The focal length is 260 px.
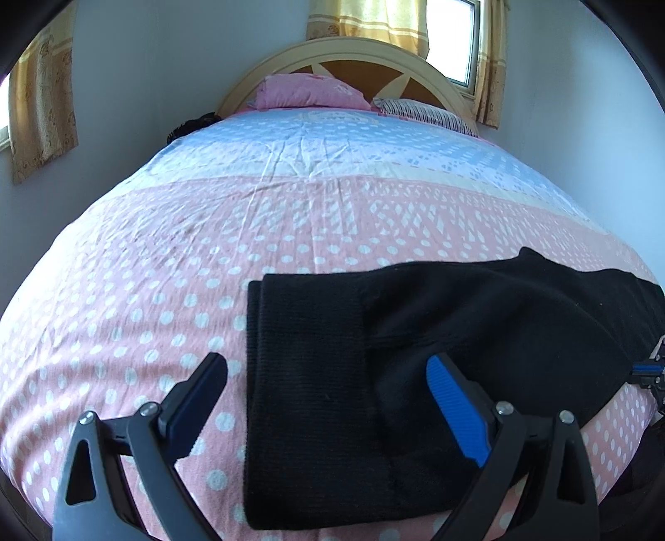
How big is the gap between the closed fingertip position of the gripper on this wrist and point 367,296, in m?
0.036

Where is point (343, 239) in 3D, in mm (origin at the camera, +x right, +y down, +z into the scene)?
(16, -37, 213)

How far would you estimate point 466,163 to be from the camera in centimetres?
50.6

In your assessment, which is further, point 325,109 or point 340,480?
point 325,109

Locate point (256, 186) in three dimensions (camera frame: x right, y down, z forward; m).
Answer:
(-0.084, -0.119, 0.288)

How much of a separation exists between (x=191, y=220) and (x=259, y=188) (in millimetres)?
97

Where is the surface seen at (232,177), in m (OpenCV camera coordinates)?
(-0.127, -0.145, 0.311)

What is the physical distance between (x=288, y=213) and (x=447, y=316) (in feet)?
0.577

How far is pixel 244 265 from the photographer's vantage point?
179mm

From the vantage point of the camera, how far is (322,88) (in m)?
1.043

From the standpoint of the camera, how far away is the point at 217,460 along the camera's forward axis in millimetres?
86

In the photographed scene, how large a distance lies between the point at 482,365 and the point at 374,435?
71 millimetres

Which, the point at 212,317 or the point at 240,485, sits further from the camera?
the point at 212,317

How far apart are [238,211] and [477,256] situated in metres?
0.242

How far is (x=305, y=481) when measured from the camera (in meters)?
0.071

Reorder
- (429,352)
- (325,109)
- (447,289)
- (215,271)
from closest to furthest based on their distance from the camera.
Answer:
(429,352) → (447,289) → (215,271) → (325,109)

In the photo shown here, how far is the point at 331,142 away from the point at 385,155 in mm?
125

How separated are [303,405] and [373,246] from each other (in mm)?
149

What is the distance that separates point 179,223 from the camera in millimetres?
221

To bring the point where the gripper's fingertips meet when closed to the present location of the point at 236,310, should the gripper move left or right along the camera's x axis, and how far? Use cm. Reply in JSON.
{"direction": "left", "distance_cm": 5.4}

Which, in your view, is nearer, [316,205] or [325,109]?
[316,205]

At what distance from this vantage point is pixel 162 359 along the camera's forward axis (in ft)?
0.384

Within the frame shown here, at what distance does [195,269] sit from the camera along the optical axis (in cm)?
17.2

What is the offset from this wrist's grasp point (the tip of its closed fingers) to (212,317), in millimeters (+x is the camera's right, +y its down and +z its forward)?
(-68, -14, 12)

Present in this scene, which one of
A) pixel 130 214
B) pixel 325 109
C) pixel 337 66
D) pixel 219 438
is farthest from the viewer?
pixel 337 66

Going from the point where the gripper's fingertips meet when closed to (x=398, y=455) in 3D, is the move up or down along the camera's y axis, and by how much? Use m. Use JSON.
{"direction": "down", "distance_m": 0.034}

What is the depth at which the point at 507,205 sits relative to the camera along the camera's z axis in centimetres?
33.8
